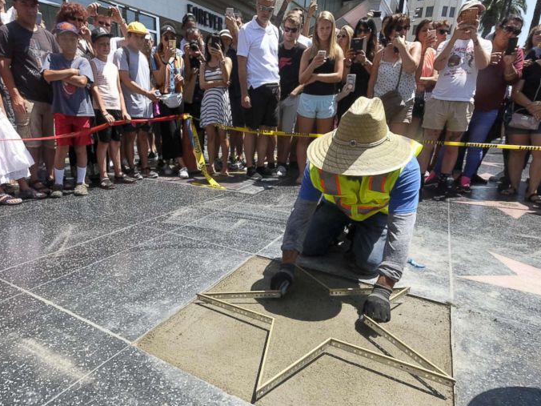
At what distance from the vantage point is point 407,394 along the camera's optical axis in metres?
1.71

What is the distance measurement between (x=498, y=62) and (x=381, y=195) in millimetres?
3730

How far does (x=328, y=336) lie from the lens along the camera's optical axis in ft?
6.75

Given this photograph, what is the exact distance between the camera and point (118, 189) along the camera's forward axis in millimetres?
4855

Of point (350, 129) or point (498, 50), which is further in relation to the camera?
point (498, 50)

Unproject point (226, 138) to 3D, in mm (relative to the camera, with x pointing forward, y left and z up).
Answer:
(5865, 684, 973)

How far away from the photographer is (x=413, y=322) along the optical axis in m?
2.27

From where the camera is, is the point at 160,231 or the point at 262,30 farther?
the point at 262,30

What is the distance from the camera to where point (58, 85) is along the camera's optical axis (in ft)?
13.9

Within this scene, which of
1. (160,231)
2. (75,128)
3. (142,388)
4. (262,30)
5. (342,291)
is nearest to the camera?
(142,388)

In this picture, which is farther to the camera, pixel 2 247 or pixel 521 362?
pixel 2 247

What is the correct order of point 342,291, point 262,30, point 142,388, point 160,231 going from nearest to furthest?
point 142,388
point 342,291
point 160,231
point 262,30

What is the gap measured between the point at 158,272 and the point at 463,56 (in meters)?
4.58

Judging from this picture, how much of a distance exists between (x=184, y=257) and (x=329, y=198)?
3.86 feet

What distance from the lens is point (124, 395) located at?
153 cm

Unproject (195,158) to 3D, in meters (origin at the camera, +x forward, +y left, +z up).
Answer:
(6.00, 1.19, 0.70)

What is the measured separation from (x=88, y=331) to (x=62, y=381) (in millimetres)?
364

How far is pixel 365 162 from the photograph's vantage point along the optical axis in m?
2.22

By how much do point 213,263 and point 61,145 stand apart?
2849 mm

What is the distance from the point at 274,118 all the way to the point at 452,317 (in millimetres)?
3897

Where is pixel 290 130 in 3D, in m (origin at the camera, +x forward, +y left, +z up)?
(6.16, -0.28, 1.13)

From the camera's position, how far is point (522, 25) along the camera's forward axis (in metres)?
5.30

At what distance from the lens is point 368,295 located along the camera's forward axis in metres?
2.47
